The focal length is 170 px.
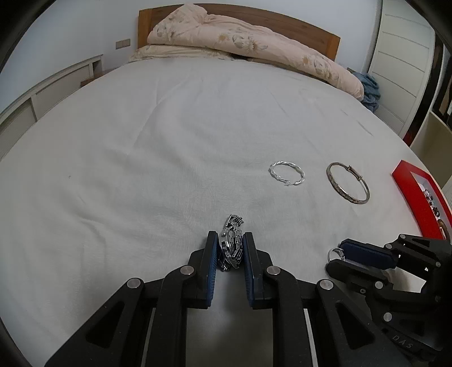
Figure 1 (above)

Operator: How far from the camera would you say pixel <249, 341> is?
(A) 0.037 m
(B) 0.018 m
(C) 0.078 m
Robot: C
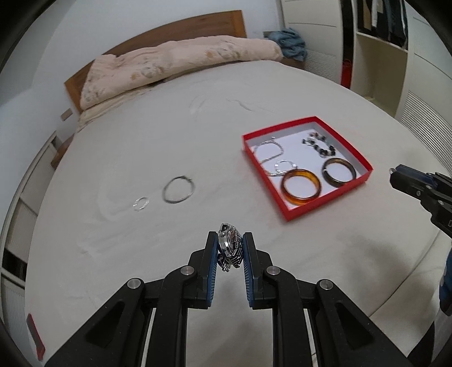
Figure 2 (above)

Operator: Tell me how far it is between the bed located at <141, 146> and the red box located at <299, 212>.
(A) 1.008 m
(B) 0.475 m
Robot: B
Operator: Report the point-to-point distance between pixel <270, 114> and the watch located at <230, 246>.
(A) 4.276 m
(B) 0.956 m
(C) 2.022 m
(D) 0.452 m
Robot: D
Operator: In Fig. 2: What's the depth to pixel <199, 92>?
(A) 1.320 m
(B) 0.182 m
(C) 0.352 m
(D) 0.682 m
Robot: D
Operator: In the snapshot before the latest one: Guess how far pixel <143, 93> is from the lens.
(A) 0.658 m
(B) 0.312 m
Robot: B
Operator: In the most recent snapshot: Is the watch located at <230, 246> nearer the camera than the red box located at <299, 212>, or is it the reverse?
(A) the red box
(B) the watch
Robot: B
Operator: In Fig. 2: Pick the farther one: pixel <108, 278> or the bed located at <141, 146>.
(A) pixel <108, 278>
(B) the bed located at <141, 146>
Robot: B
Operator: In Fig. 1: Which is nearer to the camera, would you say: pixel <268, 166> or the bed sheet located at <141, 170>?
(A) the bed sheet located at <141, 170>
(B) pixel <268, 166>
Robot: A
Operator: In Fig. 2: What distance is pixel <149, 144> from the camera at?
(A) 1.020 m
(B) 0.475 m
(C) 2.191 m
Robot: B
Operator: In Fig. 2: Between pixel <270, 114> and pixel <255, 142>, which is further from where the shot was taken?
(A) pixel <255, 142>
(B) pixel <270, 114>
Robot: B
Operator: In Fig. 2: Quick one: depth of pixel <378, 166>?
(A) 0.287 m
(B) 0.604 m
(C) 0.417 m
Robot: A
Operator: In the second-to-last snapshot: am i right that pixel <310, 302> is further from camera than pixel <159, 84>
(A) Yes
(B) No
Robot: B
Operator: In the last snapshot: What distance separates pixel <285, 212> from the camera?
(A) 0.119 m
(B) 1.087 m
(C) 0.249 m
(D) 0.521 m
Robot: C
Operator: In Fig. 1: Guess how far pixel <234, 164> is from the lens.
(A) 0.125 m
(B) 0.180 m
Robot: B
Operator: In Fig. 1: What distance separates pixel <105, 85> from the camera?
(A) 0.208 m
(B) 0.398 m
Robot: B
